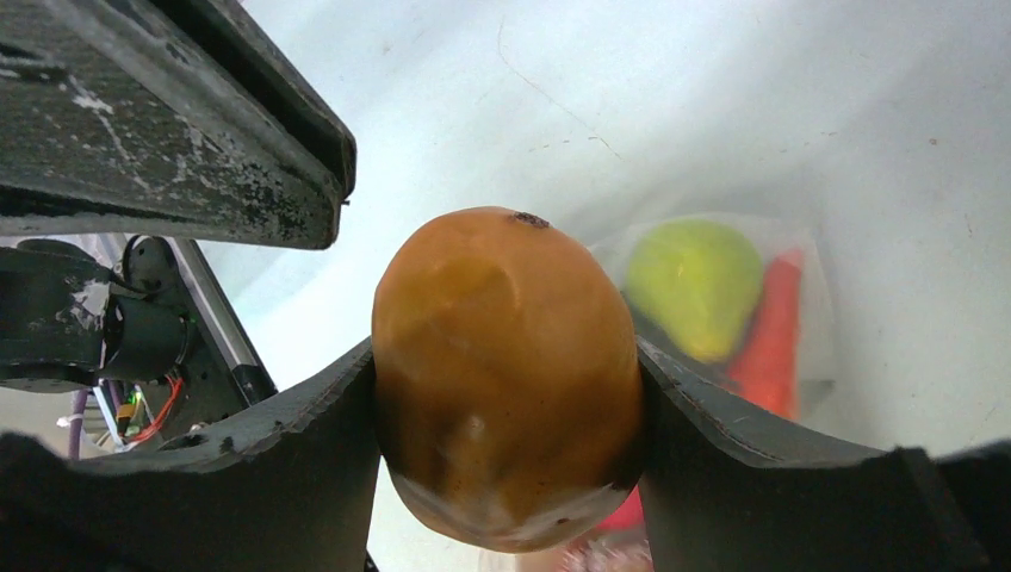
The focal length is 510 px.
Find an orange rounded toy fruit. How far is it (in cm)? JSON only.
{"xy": [510, 386], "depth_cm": 9.5}
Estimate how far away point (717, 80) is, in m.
0.364
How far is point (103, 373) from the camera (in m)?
0.355
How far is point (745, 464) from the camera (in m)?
0.069
